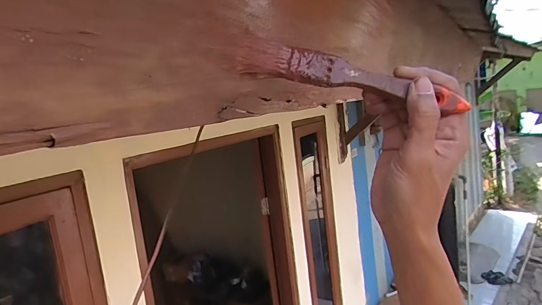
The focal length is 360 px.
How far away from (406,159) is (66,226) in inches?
40.94

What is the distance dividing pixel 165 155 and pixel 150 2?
1115 mm

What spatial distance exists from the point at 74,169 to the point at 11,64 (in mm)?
1008

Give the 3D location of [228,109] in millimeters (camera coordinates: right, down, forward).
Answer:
(-29, -29, 244)

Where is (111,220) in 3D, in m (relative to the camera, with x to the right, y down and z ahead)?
(-0.497, 0.211, 1.121)

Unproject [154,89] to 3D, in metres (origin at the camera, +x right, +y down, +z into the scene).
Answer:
(-0.062, -0.033, 0.192)

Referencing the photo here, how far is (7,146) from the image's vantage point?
0.140m

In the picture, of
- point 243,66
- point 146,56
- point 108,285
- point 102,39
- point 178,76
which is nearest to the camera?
point 102,39

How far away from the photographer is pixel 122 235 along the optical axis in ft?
3.769

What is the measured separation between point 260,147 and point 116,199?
38.66 inches

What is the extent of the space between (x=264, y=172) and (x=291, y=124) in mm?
309

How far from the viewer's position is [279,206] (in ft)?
6.601

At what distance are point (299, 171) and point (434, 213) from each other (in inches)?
74.09

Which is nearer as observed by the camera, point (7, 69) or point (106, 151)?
point (7, 69)

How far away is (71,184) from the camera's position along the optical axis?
1027 mm

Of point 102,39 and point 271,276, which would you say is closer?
point 102,39

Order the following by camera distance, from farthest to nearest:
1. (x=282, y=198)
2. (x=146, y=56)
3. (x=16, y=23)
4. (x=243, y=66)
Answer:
(x=282, y=198)
(x=243, y=66)
(x=146, y=56)
(x=16, y=23)

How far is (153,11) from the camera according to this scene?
181mm

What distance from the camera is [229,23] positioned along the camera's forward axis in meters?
0.231

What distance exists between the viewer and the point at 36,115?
14.6 centimetres

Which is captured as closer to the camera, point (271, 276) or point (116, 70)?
point (116, 70)

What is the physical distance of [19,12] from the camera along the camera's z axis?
0.134m

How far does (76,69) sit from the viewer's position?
15.6 centimetres
